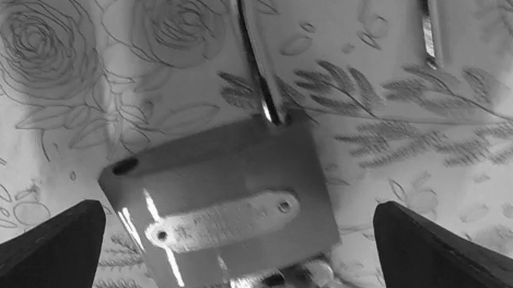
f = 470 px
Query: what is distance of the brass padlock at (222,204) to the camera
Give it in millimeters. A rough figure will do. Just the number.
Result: 144
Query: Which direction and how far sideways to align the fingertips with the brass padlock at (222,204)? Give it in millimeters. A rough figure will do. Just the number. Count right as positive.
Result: -5
